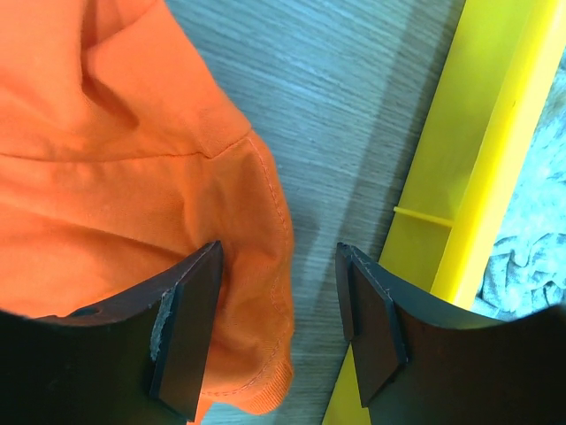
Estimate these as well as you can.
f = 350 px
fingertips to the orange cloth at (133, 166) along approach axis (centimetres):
1.4
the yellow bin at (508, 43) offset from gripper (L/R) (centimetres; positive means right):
+9.6
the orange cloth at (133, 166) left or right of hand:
left
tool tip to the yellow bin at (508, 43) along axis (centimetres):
6.5
